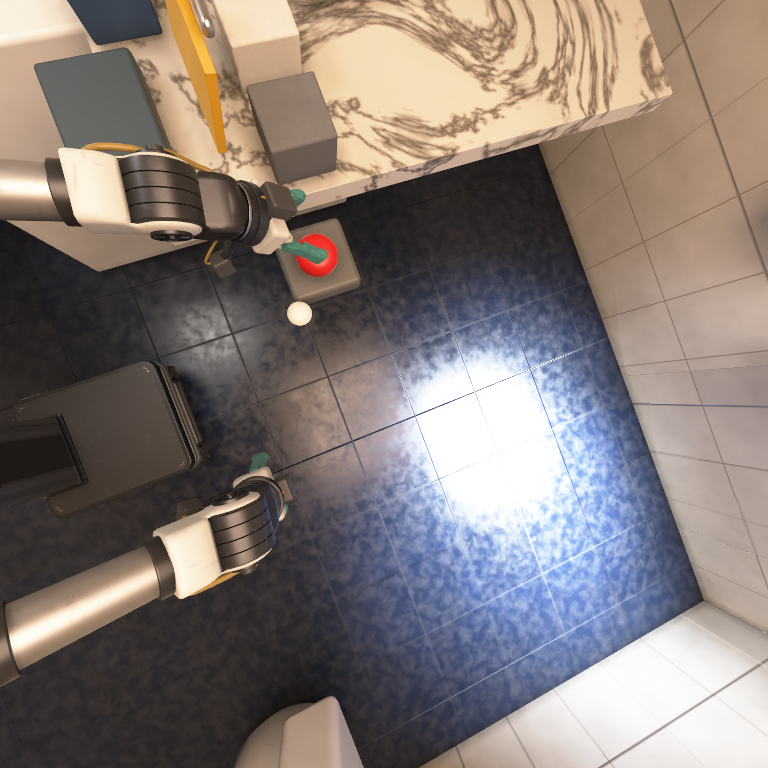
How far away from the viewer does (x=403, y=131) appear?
2.202 feet

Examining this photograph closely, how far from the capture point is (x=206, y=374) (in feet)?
4.73

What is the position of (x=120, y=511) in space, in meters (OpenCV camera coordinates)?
(-1.019, 0.493, 1.371)

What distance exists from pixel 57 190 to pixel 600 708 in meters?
2.25

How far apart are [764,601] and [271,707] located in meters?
2.08

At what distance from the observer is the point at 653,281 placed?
4.713 ft

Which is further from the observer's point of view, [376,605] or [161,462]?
[376,605]

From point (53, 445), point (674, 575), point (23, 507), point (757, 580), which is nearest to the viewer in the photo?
point (53, 445)

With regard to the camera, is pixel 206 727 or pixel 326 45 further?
pixel 206 727

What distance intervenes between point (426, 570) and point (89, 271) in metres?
1.84

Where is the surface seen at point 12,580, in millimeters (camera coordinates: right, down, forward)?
(-1367, 723, 1305)

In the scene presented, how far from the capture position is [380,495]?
5.040 ft

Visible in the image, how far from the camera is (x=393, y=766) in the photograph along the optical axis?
149.9 cm

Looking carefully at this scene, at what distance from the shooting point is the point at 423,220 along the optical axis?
5.309 ft

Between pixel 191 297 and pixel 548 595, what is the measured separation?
6.727 feet

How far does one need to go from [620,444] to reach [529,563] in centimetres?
72.8

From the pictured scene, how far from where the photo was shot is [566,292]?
1722 mm

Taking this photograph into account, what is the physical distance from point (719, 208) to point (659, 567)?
5.278 feet

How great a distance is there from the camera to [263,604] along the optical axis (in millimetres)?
1441

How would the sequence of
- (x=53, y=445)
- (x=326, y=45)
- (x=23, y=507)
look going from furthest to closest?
1. (x=23, y=507)
2. (x=53, y=445)
3. (x=326, y=45)

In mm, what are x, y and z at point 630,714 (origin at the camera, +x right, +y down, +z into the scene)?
(987, 1323, 1420)

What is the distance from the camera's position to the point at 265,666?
56.43 inches

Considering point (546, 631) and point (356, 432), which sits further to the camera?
point (546, 631)
